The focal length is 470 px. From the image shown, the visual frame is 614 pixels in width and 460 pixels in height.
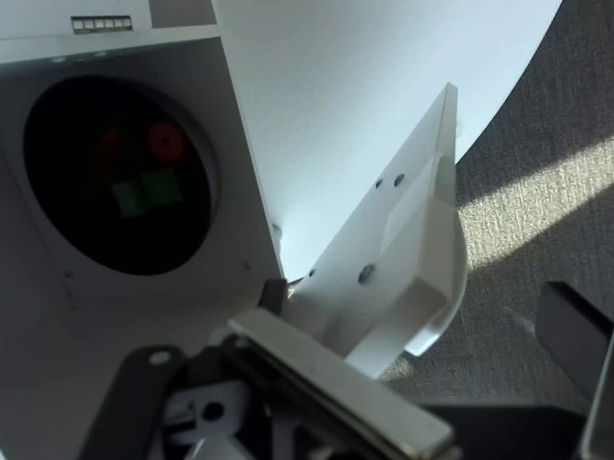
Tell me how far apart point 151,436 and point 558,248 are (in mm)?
1407

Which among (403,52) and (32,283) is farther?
(32,283)

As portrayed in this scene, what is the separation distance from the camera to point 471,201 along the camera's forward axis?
4.236 feet

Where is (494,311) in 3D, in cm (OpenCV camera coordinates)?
(57.3, 24.9, 140.9)

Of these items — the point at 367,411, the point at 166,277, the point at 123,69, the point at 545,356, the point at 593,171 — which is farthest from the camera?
the point at 545,356

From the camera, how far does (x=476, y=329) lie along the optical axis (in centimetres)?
145.1

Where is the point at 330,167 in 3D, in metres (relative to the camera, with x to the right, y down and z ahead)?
(0.024, -0.065, 0.485)

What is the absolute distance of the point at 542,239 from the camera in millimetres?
1284

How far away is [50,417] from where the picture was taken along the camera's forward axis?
37.4 centimetres

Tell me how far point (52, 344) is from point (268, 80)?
1.100 feet

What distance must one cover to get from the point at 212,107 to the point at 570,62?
1021 mm

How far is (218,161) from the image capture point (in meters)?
0.42

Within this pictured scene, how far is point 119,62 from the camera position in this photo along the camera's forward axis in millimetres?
408

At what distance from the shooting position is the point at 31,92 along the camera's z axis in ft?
1.44

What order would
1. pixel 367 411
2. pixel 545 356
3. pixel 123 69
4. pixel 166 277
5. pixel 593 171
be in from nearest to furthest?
pixel 367 411 → pixel 123 69 → pixel 166 277 → pixel 593 171 → pixel 545 356

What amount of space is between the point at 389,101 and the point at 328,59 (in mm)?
69

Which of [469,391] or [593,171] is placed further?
[469,391]

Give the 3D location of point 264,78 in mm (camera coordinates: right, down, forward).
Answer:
(-41, -148, 462)

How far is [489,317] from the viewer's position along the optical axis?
1422 mm

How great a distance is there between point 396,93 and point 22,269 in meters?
0.42

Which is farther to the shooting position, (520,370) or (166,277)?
(520,370)

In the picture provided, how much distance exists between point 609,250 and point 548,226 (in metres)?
0.18

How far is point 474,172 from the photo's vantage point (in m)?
1.26
